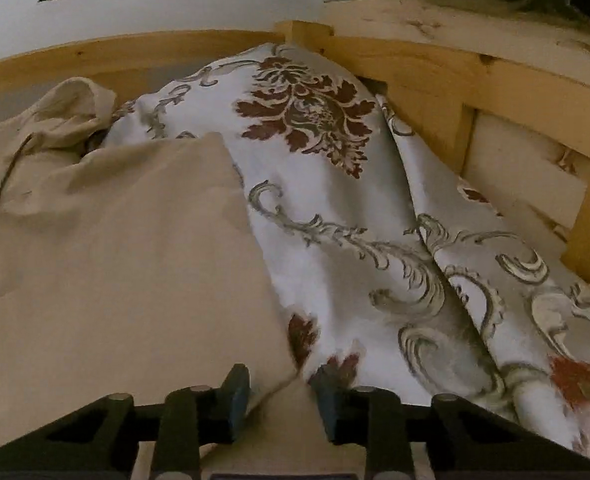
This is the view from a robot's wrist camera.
Give me the depth of the spot at (x=211, y=280). [cm] Tell me briefly.
The depth is 22.2 centimetres.

What is the distance between the camera and the spot at (x=164, y=75), in cm? Tell me briefly.
Looks like 49.5 centimetres.

Tell me if the spot at (x=221, y=343) is farther away than the spot at (x=282, y=201). Answer yes or no.
no

What's the depth to the spot at (x=540, y=33), in cm? Tell me briefly.
24.1 centimetres from the camera.

The spot at (x=372, y=163) or the spot at (x=564, y=101), farther from camera? Tell me briefly.
The spot at (x=372, y=163) is the more distant one.

Determine the distance from the spot at (x=211, y=280) to the spot at (x=372, y=163). [cm] Tell me briefly.
approx 20.5 centimetres

